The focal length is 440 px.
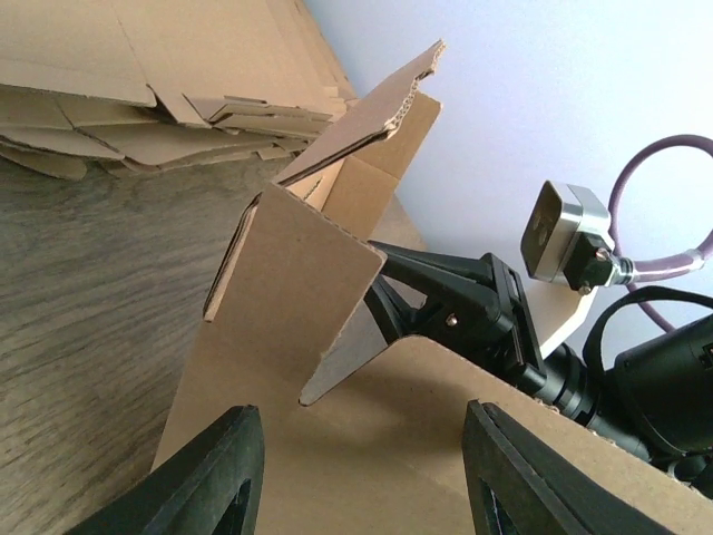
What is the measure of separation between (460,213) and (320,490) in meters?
0.633

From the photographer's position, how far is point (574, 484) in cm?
6.0

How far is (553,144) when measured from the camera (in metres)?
0.627

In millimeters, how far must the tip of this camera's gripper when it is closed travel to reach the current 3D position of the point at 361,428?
16

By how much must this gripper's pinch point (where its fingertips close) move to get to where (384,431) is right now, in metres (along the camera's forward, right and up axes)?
(0.014, 0.005, -0.005)

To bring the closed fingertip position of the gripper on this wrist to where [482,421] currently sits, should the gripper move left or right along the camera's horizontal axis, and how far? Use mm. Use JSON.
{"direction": "right", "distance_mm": 22}

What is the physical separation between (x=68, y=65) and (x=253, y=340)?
0.916ft

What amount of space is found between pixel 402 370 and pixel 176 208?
11.53 inches

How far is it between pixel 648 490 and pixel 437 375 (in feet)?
0.183

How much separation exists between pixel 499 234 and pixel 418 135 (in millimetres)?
537

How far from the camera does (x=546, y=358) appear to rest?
0.764ft

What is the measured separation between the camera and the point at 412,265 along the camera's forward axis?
0.223m

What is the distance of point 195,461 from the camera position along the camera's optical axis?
6.7 centimetres

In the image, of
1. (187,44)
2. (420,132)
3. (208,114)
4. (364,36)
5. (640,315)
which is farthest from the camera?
(364,36)

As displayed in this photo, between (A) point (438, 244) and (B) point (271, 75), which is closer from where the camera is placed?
(B) point (271, 75)

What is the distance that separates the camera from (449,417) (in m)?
0.104

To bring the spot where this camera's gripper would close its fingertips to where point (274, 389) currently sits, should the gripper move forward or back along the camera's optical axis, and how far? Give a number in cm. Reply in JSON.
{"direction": "forward", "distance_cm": 2.2}

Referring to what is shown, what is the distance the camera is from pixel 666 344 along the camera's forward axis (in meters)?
0.220

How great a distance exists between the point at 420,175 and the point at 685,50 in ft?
1.220

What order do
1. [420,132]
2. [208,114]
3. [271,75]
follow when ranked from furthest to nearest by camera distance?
[271,75]
[208,114]
[420,132]

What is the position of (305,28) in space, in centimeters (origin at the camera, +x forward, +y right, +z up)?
(58.1, -7.4, 32.6)

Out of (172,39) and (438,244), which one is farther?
(438,244)

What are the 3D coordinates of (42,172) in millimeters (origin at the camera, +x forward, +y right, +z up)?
(267, -197, 61)

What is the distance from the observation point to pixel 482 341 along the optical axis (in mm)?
219

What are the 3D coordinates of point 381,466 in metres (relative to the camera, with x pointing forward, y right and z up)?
(0.112, 0.005, -0.050)

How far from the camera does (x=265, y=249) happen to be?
0.352 ft
